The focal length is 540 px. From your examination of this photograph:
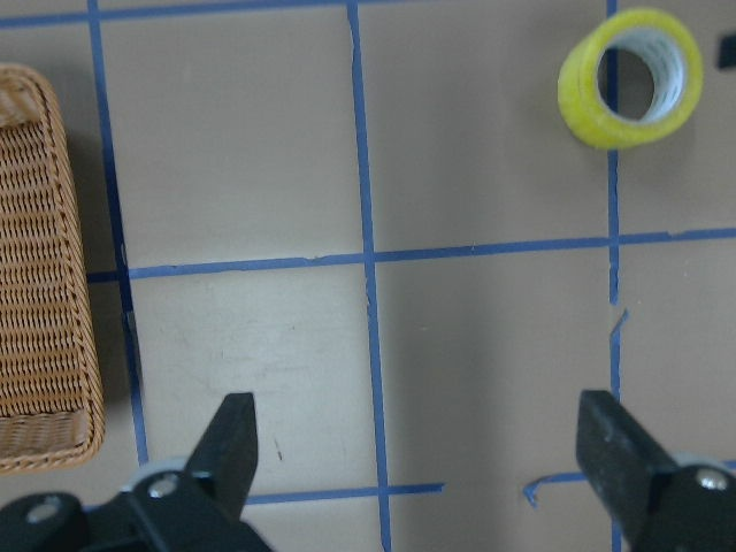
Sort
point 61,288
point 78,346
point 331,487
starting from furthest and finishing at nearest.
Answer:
1. point 331,487
2. point 61,288
3. point 78,346

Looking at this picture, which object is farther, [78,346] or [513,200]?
[513,200]

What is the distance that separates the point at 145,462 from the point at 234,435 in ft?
1.613

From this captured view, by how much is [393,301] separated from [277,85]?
0.231 meters

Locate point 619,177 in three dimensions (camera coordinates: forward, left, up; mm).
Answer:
(516, -232, 93)

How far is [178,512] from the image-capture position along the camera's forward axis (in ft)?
0.302

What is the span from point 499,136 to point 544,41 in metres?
0.095

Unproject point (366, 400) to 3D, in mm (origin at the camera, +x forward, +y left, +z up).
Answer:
(538, 11, -127)

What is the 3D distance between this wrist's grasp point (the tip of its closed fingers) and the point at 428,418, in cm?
39.9

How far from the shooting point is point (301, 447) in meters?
0.544

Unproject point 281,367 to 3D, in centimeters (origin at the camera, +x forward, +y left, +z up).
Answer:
(53.4, 9.5, -9.3)

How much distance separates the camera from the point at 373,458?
0.546 m

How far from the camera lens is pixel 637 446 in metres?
0.113

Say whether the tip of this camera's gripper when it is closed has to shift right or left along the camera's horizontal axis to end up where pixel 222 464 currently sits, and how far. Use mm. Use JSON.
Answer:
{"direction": "left", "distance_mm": 45}

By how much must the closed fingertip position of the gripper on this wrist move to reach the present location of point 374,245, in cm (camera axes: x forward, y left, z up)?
(36.0, 1.5, 6.6)

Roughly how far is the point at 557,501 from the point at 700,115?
1.340ft

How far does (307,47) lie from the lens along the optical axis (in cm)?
49.6

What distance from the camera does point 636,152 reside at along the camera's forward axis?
0.514 meters

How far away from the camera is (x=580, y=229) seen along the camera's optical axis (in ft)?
1.709

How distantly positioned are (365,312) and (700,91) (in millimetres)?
384

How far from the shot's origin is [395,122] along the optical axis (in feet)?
1.658

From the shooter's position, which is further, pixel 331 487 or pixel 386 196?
pixel 331 487

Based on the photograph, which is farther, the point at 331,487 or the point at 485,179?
the point at 331,487

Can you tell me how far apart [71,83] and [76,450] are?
33.5cm

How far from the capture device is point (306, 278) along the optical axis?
52.3cm

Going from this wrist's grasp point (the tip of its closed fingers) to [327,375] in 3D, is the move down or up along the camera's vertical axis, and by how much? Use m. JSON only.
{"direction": "down", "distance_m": 0.062}

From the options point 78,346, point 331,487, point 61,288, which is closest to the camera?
point 78,346
